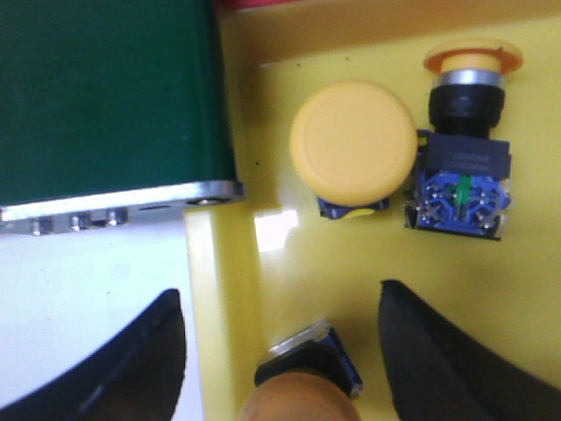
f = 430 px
[request] Relative to the yellow tray at column 275, row 267, where is the yellow button at column 353, row 136 along the camera's left/right, up/down and forward/back axes? Answer in centimeters. Roughly is fine. Use signs: + is right and down and forward.
[reply] [2, -5, -8]
[request] Please say whether the yellow button is too wide for gripper fingers that open to 5 cm.
[reply] No.
